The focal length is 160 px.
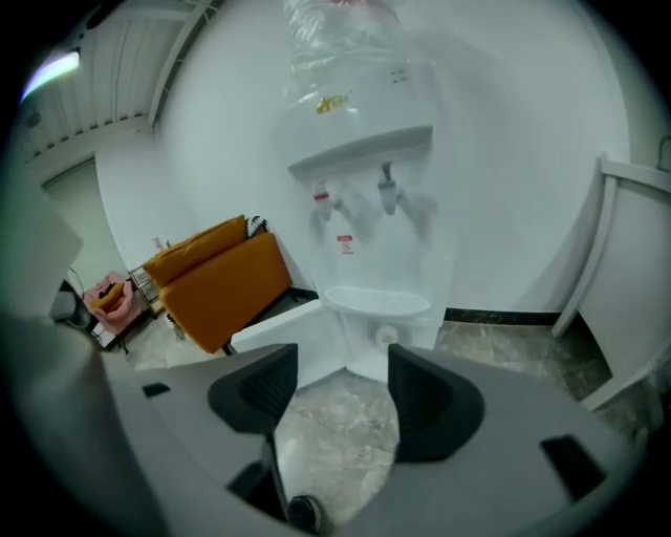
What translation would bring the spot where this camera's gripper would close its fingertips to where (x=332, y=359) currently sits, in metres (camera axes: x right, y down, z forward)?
(-0.021, 0.295, 0.440)

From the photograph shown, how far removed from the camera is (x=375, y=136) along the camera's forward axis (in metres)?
0.172

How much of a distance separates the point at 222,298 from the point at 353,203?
2.493ft

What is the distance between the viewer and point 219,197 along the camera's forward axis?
1007 millimetres

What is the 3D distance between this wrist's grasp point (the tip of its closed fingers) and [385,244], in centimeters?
21.5

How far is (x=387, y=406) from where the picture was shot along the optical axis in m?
0.446

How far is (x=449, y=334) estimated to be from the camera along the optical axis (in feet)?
2.163

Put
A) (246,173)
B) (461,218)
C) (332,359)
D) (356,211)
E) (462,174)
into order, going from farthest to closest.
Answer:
(246,173) → (332,359) → (461,218) → (462,174) → (356,211)

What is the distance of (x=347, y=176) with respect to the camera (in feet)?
0.778

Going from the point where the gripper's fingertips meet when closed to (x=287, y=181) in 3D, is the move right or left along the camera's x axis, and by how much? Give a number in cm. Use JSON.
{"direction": "left", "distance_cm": 9.3}

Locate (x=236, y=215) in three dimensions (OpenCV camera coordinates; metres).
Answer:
(-0.766, -0.380, 1.015)

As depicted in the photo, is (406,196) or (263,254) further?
(263,254)

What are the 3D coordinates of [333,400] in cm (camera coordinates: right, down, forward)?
(-2.4, 51.2, 50.1)

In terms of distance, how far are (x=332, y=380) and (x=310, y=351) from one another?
20.5cm

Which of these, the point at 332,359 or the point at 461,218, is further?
the point at 332,359

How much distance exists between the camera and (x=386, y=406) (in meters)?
0.448

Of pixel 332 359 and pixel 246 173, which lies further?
pixel 246 173

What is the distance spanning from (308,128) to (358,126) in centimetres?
8.3

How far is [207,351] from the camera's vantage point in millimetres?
584

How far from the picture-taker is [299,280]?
1.042 m

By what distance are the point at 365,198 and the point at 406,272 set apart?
0.500ft

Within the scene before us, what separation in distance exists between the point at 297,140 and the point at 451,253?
0.307m

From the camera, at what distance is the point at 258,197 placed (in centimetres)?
82.6

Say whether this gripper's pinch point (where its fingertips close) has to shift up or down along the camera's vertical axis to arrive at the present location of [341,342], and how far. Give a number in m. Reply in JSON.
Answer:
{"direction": "down", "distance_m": 0.214}

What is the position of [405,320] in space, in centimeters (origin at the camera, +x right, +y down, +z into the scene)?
(12.8, 10.6, 29.1)

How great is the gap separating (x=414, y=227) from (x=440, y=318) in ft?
0.592

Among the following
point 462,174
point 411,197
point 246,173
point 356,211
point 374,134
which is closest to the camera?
point 374,134
